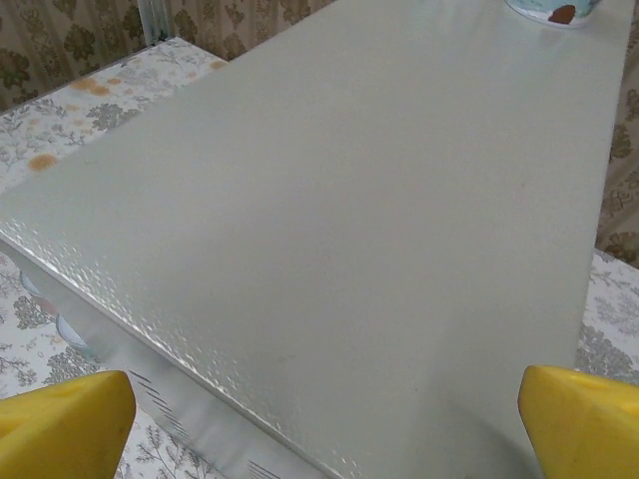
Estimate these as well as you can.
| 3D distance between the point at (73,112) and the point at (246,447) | 29.0 inches |
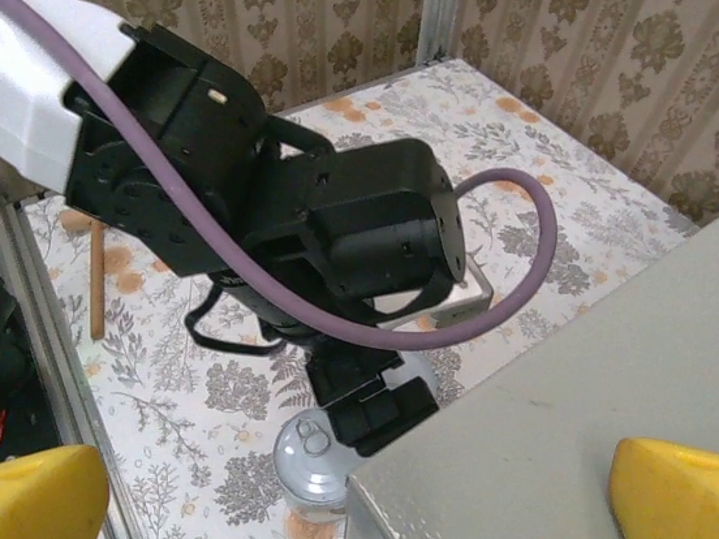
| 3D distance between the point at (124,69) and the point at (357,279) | 5.0 inches |
